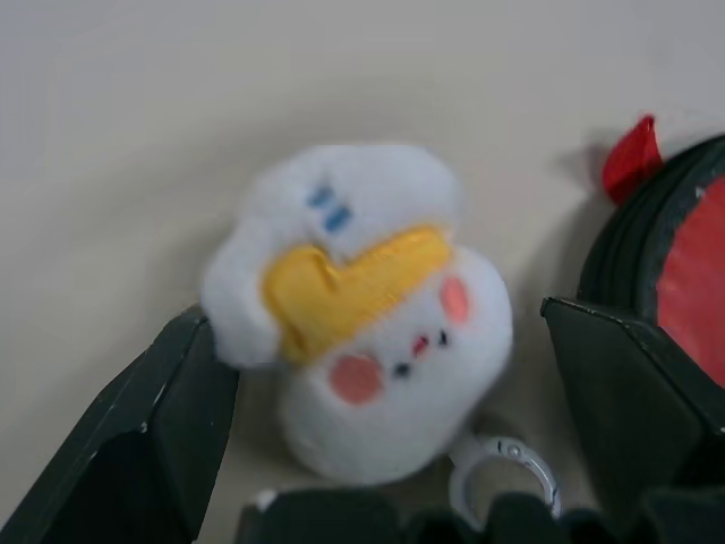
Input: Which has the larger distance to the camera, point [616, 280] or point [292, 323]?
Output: point [616, 280]
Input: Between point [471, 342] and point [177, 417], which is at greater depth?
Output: point [471, 342]
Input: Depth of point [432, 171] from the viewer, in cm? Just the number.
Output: 9.4
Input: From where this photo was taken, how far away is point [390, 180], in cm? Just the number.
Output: 8.8
